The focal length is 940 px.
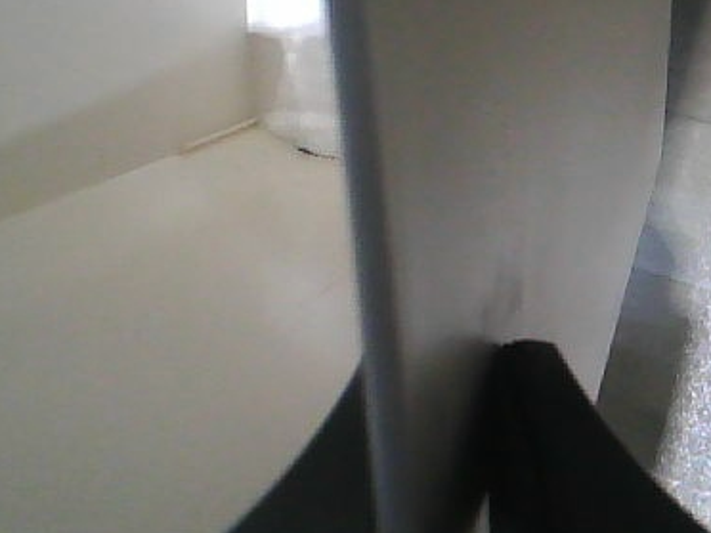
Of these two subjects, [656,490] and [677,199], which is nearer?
[656,490]

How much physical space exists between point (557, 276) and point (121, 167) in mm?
367

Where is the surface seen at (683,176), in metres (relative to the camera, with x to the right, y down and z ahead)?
(0.256, -0.069, 0.714)

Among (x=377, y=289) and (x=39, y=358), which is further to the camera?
(x=39, y=358)

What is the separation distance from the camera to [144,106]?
1.626ft

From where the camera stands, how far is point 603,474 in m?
0.09

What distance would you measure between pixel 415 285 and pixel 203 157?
1.494 ft

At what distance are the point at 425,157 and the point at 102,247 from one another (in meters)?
0.36

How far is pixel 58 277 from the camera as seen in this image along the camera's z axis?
0.40 meters

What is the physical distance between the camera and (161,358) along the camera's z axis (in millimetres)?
355

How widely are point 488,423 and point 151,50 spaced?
1.366 feet

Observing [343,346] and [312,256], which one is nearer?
[343,346]

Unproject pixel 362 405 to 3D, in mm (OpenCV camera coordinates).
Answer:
(1, 14, 99)

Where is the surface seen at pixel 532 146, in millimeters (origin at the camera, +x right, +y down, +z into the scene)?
(23, -16, 123)

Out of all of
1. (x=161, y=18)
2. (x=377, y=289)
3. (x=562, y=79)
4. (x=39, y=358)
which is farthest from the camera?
(x=161, y=18)

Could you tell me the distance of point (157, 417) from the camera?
0.32 metres

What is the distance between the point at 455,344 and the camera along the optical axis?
0.323 ft

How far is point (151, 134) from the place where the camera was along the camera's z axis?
507mm

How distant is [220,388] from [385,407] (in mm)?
249

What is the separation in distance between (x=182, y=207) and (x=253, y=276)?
73 millimetres

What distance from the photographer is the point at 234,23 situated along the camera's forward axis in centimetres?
47.8

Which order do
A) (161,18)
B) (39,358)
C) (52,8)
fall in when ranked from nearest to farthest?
(39,358) < (52,8) < (161,18)

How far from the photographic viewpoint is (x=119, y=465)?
0.30m
